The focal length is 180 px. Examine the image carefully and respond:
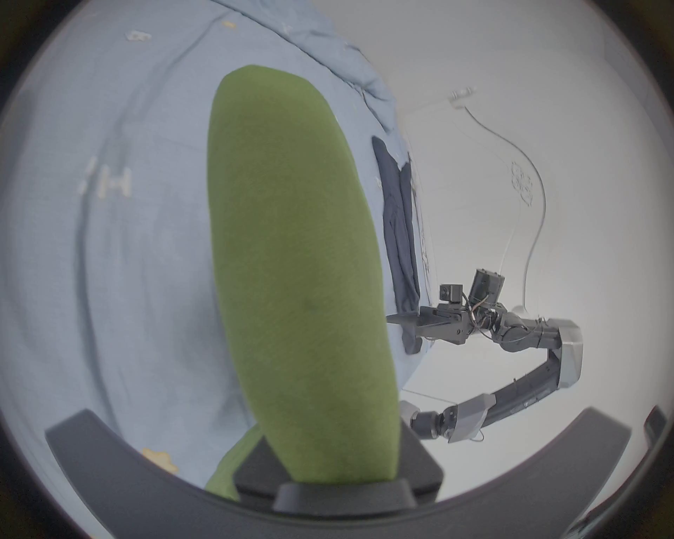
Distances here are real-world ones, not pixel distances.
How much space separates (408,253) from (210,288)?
1.826 feet

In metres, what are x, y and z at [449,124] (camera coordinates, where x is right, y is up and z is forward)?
(0.640, 0.830, 0.756)

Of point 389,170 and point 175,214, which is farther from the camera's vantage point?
point 389,170

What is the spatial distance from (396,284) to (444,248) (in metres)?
0.51

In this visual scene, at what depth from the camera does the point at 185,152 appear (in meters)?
0.12

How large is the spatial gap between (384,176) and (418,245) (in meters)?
0.38

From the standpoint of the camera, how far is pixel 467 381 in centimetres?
51.3

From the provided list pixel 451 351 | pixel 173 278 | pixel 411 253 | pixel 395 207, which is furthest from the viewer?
pixel 451 351

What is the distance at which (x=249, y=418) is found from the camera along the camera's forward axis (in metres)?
0.14

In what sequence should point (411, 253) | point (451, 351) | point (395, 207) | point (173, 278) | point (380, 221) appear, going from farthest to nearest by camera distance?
point (451, 351), point (411, 253), point (395, 207), point (380, 221), point (173, 278)

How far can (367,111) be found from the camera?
539mm

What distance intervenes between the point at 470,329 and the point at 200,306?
14.73 inches

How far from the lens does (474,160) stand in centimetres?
68.9

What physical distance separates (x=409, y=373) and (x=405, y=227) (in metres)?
0.49

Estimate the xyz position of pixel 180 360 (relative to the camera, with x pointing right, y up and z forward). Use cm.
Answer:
(-13.0, -7.6, 11.1)

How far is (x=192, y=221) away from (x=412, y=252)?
626 millimetres

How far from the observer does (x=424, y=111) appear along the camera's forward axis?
0.84 meters

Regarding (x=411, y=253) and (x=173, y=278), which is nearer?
(x=173, y=278)

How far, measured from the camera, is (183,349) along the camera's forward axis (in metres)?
0.12

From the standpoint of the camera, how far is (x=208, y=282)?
0.465 ft

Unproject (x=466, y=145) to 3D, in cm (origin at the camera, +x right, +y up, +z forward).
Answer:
(67.8, 65.3, 70.7)

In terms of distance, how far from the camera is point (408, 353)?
0.51 metres
